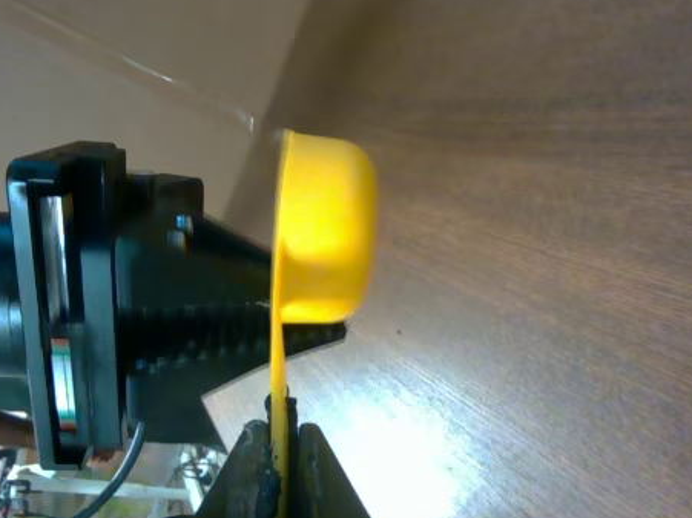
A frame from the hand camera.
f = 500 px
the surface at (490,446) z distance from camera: 31 centimetres.
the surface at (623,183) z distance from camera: 30 centimetres.
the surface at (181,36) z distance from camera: 73 centimetres.
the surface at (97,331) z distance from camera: 14 centimetres.
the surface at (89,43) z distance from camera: 69 centimetres.
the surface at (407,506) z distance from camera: 34 centimetres.
